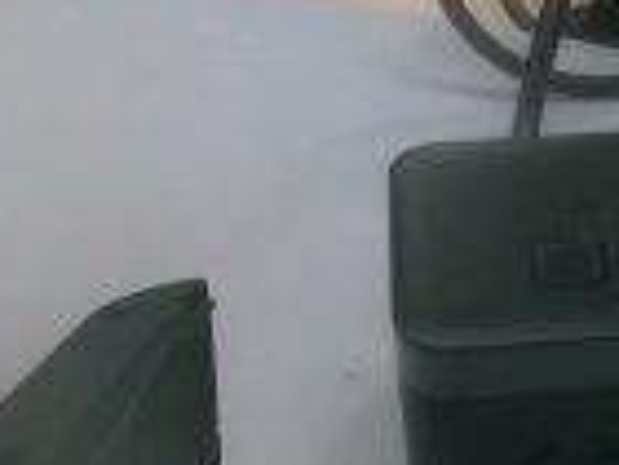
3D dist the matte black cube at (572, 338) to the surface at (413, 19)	9.6 inches
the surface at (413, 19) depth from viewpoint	14.5 inches
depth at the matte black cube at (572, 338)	5.7 inches
